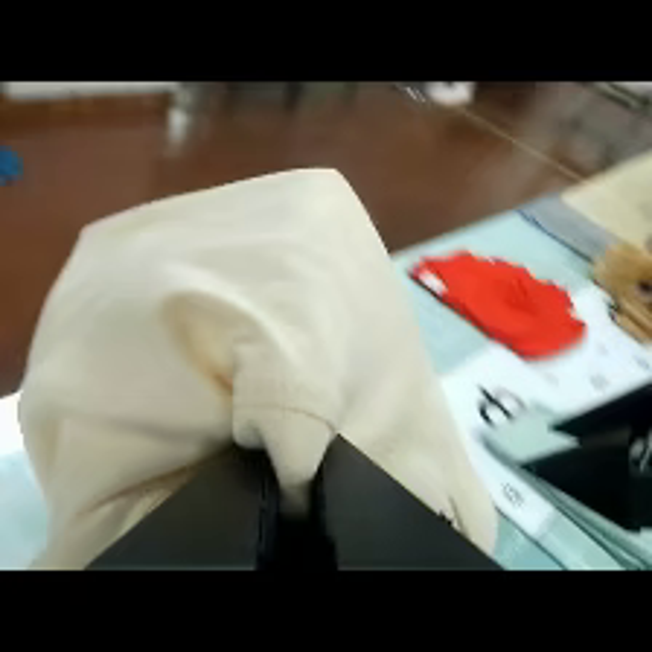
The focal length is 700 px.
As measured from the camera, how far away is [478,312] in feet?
4.15

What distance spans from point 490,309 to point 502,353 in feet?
0.39

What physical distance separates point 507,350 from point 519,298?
190 millimetres

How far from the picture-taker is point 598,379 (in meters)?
1.24

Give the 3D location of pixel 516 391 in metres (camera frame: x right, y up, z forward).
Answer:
(0.344, -0.088, 1.131)

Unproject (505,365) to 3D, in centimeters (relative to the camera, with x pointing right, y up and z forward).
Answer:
(33.8, -4.7, 117.7)

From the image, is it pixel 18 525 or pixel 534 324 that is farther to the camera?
pixel 534 324

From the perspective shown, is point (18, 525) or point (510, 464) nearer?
point (18, 525)

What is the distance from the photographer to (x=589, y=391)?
47.42 inches

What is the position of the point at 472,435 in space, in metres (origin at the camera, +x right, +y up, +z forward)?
(0.244, -0.141, 1.009)

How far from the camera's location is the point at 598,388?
1220mm

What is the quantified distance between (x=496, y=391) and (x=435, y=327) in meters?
0.15

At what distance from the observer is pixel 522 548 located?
2.866 feet

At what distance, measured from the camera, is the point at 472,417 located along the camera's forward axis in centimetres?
104.0

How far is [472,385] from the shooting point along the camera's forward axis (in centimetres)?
110.1

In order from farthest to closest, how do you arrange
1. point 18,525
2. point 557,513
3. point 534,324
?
point 534,324
point 557,513
point 18,525

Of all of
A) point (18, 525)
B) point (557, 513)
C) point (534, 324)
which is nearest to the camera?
point (18, 525)

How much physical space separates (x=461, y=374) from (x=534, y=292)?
384mm

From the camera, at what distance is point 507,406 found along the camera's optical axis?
109.2 centimetres

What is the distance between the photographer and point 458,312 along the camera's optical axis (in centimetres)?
125.4

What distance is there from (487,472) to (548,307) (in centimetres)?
53.6

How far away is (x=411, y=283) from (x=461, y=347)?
16.7 centimetres

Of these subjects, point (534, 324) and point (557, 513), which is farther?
point (534, 324)
